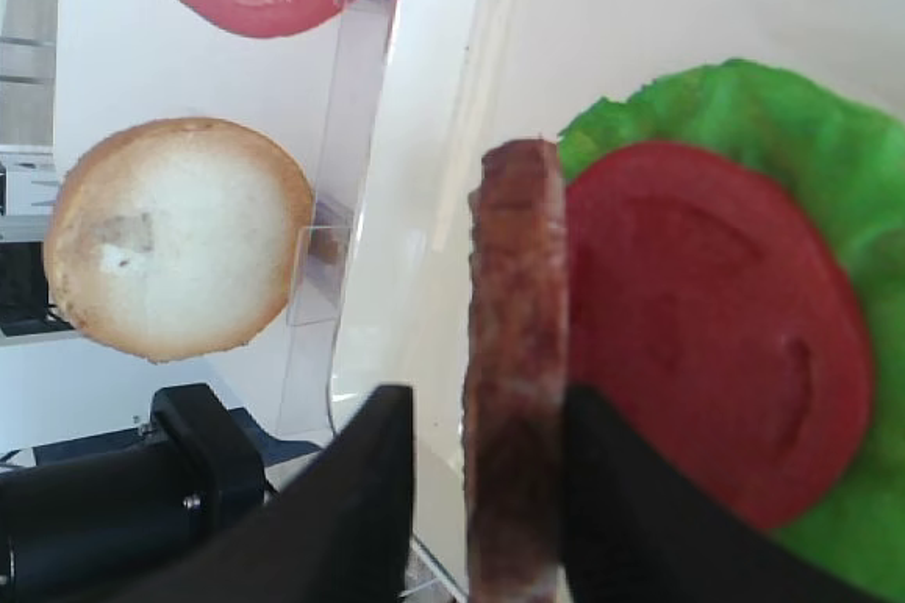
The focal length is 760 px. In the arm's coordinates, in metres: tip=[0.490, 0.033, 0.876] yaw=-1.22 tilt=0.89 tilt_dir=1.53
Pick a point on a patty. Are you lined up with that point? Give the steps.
Patty: pixel (516, 397)
Spot straight below the gripper: (680, 388)
Offset right in the picture ≈ 0.015 m (measured in the arm's xy plane; from this camera angle, the point appears left of the landing spot)
Offset up in the picture ≈ 0.009 m
Picture right, in the arm's axes = (cos(yaw), sin(yaw)) = (cos(-1.22), sin(-1.22)) = (0.344, -0.939)
Picture up, in the arm's axes = (-sin(yaw), cos(yaw)) = (0.939, 0.344)
Move = offset right · picture right + offset up · picture up = 0.015 · (0.344, -0.939) + 0.009 · (0.939, 0.344) = (0.014, -0.011) m
Goal = tip + move = (0.490, 0.033) + (0.014, -0.011) = (0.504, 0.022) m
Distance to move = √(0.014² + (-0.011)²) = 0.018 m
Lined up (within 0.02 m)? 0.018 < 0.02, so yes
